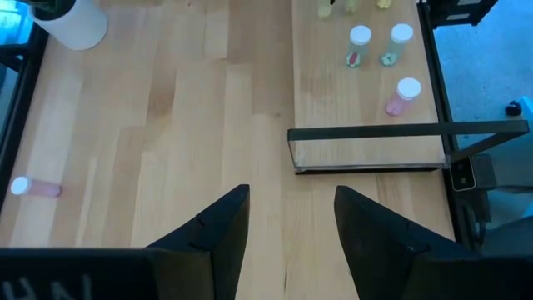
- What's the spacing between the jaw tips and the white cap at (360, 32)? Measure in cm. Round it. Leave out the unit.
= 32
- What's the spacing between the jaw tips and the pink bottle at (410, 87)? Measure in cm. Round it. Leave out the unit.
= 28
- What's the spacing between the jaw tips and the small bottle at (402, 30)? Measure in cm. Round it. Leave out the unit.
= 33
